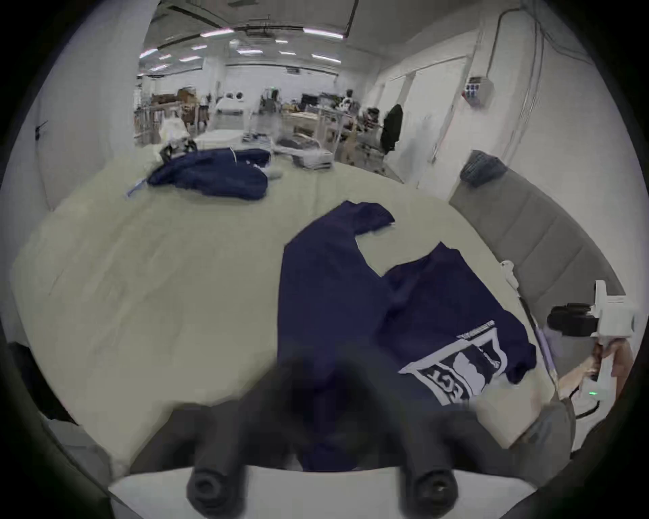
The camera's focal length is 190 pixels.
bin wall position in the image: no bin wall in this image
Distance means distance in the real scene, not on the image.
the spot at column 289, row 197 ↔ the spot at column 188, row 167 distance: 30.0cm
real distance the spot at column 400, row 119 to the spot at column 222, row 222: 304.6cm
cloth (x, y): column 333, row 298
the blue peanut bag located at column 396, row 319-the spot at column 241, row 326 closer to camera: not in frame
